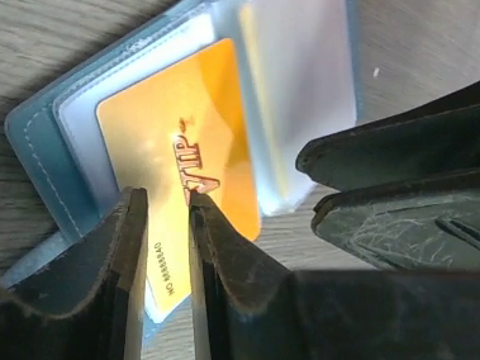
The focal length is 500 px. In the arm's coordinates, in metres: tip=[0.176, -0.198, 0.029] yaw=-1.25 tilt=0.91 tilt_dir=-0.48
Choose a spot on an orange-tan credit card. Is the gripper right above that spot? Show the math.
Orange-tan credit card: at (174, 128)
Spot straight below the gripper: (129, 188)
Gap right in the picture ≈ 0.011 m
Gap up in the picture ≈ 0.020 m
Picture right, in the arm's axes = (cos(yaw), sin(yaw)) = (cos(-1.25), sin(-1.25)) = (0.315, -0.949)
Picture up, in the arm's axes = (-sin(yaw), cos(yaw)) = (0.949, 0.315)
Move = gap right × picture right + gap up × picture up = 0.011 × (0.315, -0.949) + 0.020 × (0.949, 0.315) = (0.022, -0.004) m
Target = tip + move = (0.176, -0.198) + (0.022, -0.004) = (0.198, -0.202) m
Length of the move = √(0.022² + (-0.004)²) = 0.022 m
Lined up (within 0.02 m)? 0.022 ≥ 0.02, so no
